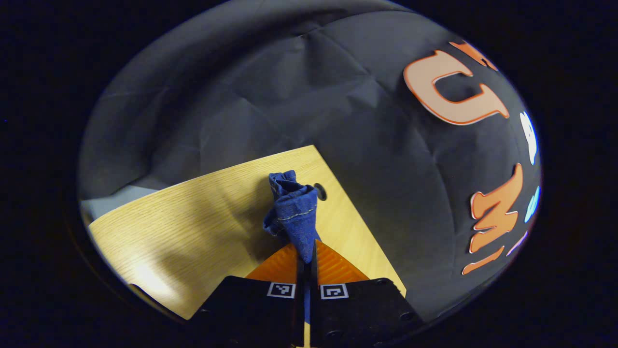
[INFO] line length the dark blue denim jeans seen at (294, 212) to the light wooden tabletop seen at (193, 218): 142 millimeters
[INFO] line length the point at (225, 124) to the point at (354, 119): 472 millimeters
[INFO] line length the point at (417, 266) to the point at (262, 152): 965 millimeters
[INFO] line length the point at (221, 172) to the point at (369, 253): 578 millimeters
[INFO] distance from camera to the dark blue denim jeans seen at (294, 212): 121 millimeters
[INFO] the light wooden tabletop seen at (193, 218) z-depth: 151 millimeters
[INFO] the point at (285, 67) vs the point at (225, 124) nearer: The point at (285, 67)
